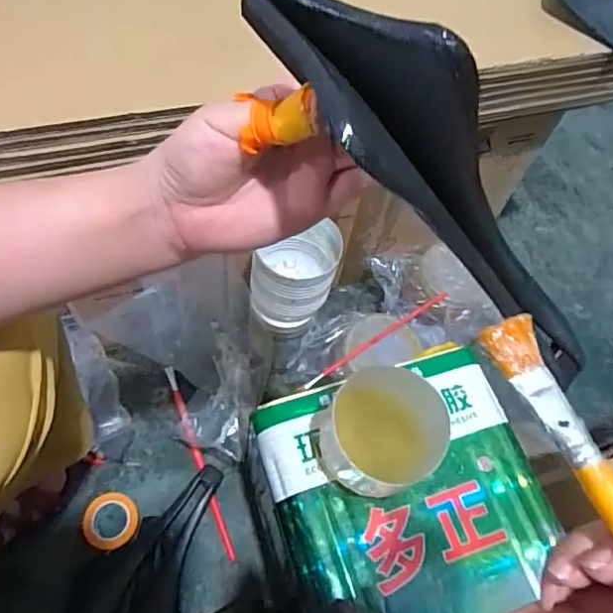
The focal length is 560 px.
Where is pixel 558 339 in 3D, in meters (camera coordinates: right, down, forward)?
(0.125, 0.016, 0.280)

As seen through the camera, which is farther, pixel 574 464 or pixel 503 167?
pixel 503 167

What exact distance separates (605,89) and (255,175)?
481 mm

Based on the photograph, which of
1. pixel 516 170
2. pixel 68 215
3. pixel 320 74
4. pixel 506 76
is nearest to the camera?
pixel 320 74

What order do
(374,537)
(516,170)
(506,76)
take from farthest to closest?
(516,170), (506,76), (374,537)

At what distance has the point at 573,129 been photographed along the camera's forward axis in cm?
102.3

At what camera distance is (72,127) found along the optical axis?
42.7 cm

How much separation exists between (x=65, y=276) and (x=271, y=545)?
48.2cm

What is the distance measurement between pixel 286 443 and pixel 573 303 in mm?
593

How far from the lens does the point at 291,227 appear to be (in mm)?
294

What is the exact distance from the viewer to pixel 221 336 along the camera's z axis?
2.243ft

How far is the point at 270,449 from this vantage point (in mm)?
493

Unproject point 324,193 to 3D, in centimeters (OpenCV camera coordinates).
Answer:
(0.9, -6.0, 29.2)

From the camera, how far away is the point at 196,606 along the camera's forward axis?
63.0 cm

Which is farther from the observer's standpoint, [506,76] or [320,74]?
[506,76]

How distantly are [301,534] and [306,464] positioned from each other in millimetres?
55

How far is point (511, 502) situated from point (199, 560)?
360 mm

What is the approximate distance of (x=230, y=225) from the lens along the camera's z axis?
0.926ft

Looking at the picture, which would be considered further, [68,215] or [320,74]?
[68,215]

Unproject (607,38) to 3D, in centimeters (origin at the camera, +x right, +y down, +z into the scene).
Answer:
(29.3, -26.2, 53.5)

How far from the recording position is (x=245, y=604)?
63.8cm

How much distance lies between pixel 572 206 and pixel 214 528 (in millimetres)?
751

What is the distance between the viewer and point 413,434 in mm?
505
